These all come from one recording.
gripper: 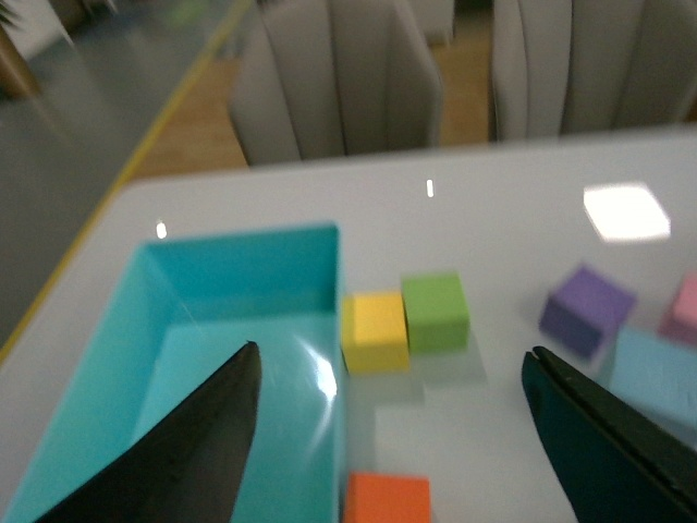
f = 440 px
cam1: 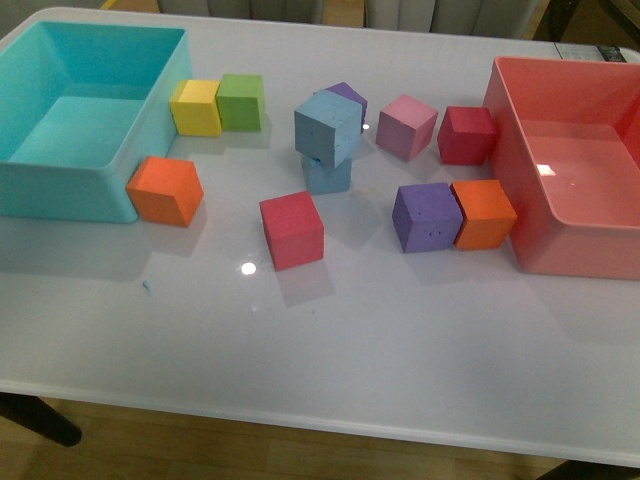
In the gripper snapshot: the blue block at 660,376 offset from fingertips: 0.256 m to the right, 0.192 m down, 0.192 m forward
